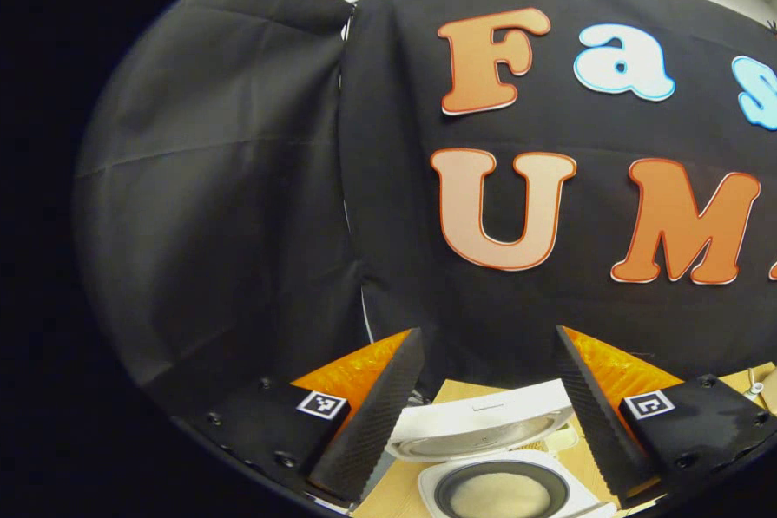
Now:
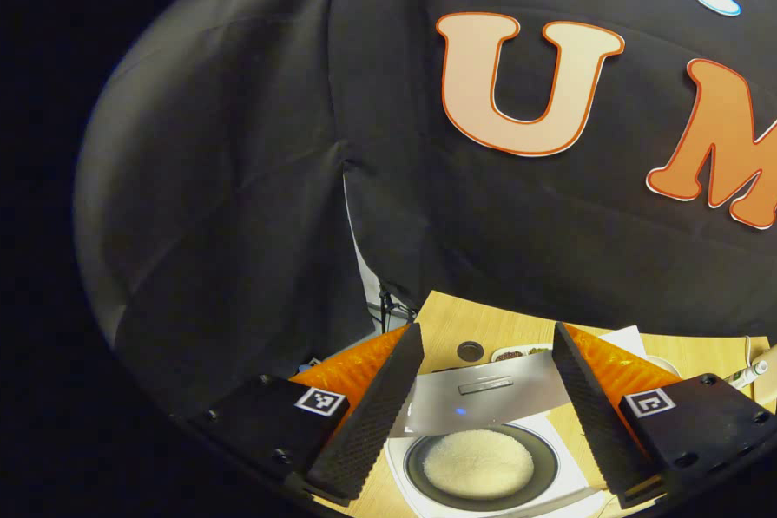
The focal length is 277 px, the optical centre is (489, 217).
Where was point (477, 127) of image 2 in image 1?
[472, 251]
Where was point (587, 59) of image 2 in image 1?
[549, 185]
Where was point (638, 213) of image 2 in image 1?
[612, 299]
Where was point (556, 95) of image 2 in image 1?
[530, 220]
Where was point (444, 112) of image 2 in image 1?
[444, 240]
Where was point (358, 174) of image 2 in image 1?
[373, 288]
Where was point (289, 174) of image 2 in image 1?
[316, 285]
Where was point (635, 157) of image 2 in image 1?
[599, 255]
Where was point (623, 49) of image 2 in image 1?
[576, 171]
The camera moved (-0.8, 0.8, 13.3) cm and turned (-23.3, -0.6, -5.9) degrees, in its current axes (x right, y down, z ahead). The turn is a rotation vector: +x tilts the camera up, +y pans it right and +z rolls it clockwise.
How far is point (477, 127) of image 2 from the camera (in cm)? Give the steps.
Same point in image 1: (472, 251)
Lens distortion: too large to triangulate
Estimated depth ≈ 47.1 cm
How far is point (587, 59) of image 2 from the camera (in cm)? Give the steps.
Same point in image 1: (549, 185)
Lens distortion: too large to triangulate
Estimated depth ≈ 33.6 cm
